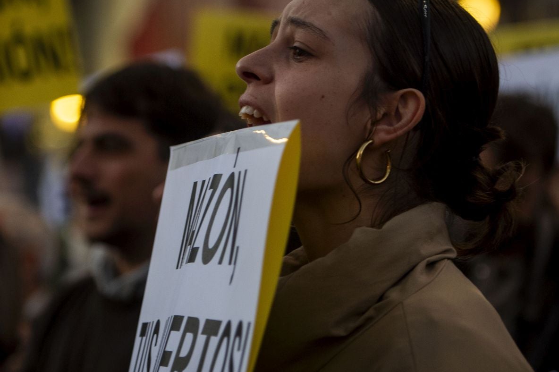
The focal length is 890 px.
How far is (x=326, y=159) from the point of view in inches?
65.8

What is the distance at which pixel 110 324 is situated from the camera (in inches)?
113

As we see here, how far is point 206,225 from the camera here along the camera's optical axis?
1546 millimetres

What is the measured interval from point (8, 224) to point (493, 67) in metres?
4.71

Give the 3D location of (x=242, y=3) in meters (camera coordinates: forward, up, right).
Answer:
(16.52, 3.40, -0.69)

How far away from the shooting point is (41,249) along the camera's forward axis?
6038mm

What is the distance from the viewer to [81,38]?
15.4 meters

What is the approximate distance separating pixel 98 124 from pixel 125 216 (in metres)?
0.33

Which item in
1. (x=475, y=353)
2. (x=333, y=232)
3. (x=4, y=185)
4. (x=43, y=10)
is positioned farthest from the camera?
(x=4, y=185)

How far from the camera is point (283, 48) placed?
1.73m

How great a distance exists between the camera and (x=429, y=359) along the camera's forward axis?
1458 mm

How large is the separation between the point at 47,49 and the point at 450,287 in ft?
10.6

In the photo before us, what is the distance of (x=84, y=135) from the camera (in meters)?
3.01

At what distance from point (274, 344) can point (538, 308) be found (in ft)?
6.75

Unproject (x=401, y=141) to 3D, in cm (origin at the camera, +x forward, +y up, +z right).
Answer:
(173, 9, 24)

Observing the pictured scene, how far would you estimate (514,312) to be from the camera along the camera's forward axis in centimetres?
341

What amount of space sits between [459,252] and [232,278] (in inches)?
25.2

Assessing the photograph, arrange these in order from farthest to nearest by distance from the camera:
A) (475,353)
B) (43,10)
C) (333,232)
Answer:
(43,10)
(333,232)
(475,353)

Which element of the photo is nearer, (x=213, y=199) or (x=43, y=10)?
(x=213, y=199)

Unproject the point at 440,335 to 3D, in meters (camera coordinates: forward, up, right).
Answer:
(1.48, -0.25, 0.27)

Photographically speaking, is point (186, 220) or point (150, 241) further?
point (150, 241)

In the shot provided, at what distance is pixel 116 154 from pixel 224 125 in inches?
14.9
